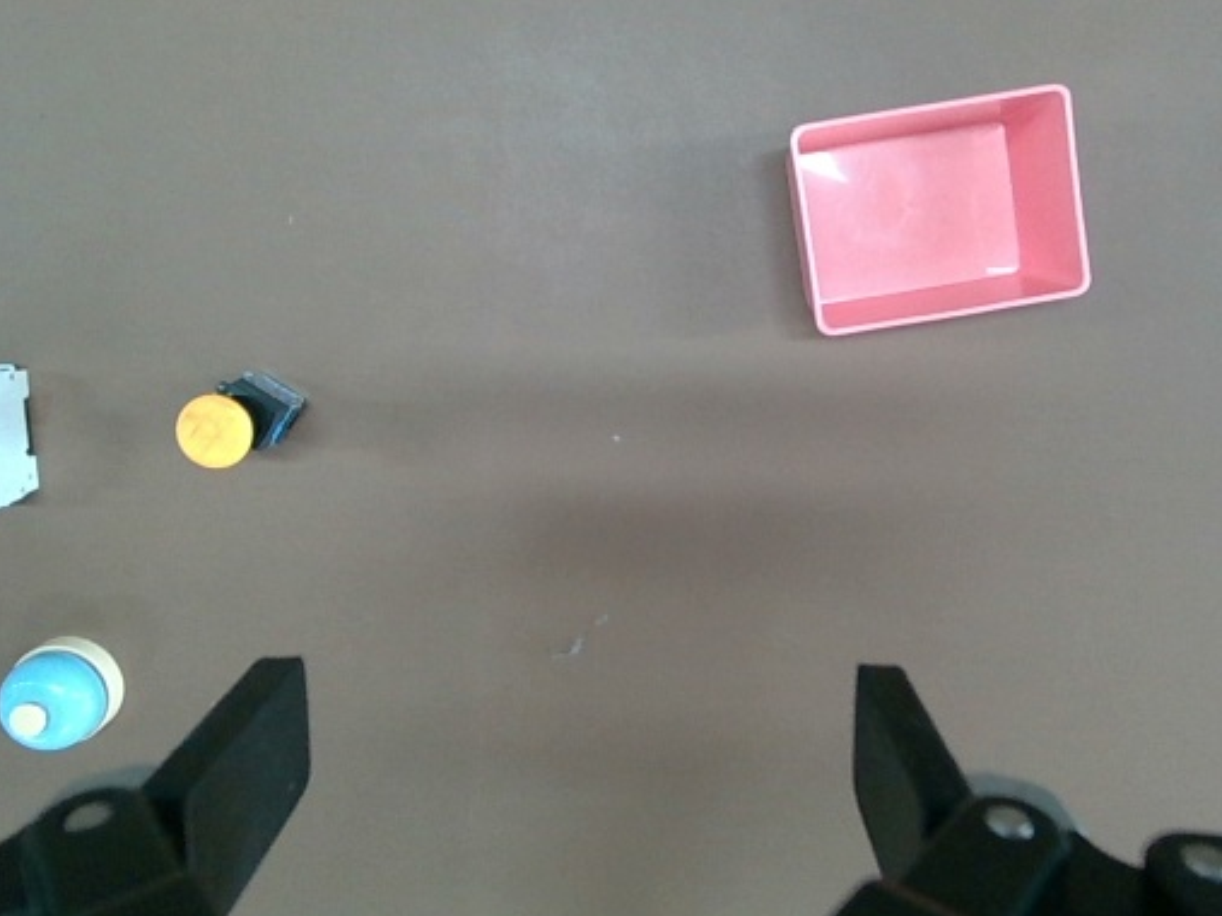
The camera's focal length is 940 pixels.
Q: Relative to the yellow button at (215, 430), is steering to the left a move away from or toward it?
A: toward
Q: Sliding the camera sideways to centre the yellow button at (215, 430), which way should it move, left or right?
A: left
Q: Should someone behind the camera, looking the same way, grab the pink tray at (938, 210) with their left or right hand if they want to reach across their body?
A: left
